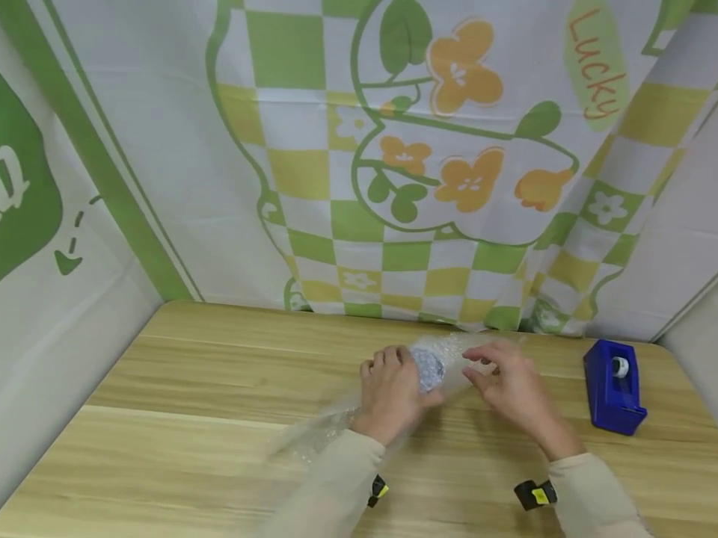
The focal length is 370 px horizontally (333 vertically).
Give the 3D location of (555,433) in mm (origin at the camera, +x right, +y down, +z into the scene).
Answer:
(214, 199, 384)

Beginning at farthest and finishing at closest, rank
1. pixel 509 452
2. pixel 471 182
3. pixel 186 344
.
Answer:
1. pixel 186 344
2. pixel 509 452
3. pixel 471 182

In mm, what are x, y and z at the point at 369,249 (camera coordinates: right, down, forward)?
(16, -33, 545)

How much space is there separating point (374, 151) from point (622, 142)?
0.33 meters

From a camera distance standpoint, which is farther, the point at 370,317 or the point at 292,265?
the point at 370,317

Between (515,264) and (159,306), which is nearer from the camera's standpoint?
(515,264)

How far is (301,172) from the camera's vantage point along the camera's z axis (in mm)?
458

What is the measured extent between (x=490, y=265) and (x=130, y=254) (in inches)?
23.55

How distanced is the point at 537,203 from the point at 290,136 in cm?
32.7

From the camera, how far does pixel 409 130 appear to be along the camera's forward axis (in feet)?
1.34

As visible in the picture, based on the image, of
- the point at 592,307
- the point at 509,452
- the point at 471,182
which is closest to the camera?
the point at 471,182

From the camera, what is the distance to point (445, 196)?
17.88 inches

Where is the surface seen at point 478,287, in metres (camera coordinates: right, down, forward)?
(0.200, 0.034, 0.600)

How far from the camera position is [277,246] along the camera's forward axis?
0.60 m

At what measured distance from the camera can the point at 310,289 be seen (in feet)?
2.24

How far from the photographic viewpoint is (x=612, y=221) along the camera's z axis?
19.91 inches

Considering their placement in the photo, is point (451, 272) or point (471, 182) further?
point (451, 272)

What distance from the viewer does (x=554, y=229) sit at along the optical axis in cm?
57.7

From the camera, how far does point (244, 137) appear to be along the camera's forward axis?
43.5cm

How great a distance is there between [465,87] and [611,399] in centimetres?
54.5

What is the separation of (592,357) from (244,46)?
0.72 meters

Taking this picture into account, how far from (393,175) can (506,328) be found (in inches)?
18.33

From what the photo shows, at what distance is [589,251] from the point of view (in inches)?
21.82
